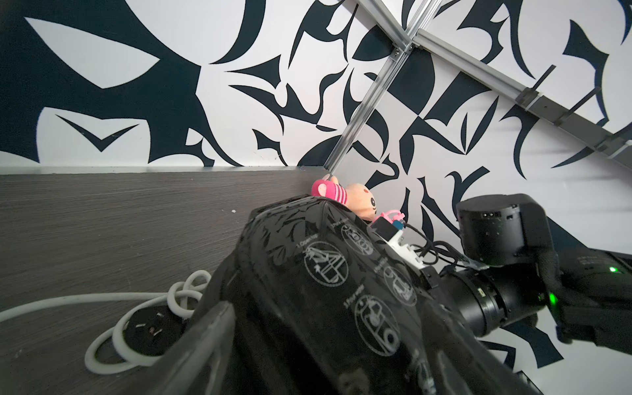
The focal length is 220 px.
Question: Not the pixel distance, the real one: how far is point column 245, row 129 from point column 263, row 52? [centimetres] Leave out the unit.
Answer: 16.0

Question: Which lies at a shorter distance from the camera: point column 63, row 337 or point column 414, row 374?
Answer: point column 414, row 374

Question: Looking at this photo, what's the depth of point column 245, row 129? [centimetres] Leave out the unit.
Answer: 50.8

